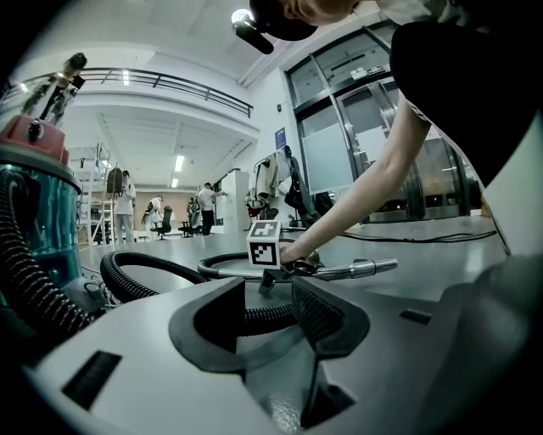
What's the camera's distance to point column 244, row 228 (m)? Format: JSON
Answer: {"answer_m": 3.1}
Estimate depth: point column 361, row 150. Report lengths in m. Format: JSON
Answer: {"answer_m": 1.7}
What depth does the camera see point column 306, row 122 at (m)? Format: JSON
Answer: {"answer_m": 2.3}
Say the depth of point column 309, row 147. Report lengths in m. Format: JSON
Answer: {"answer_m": 2.4}
How far away from the viewer does point column 239, row 225 sit (m)? Format: JSON
Answer: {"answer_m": 3.0}
how far away is point column 203, row 129 from the camera in this shot
Report lengths in m. Format: JSON
Answer: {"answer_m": 2.4}
what depth is point column 208, row 202 at
Report lengths in m. Format: JSON
Answer: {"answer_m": 2.9}
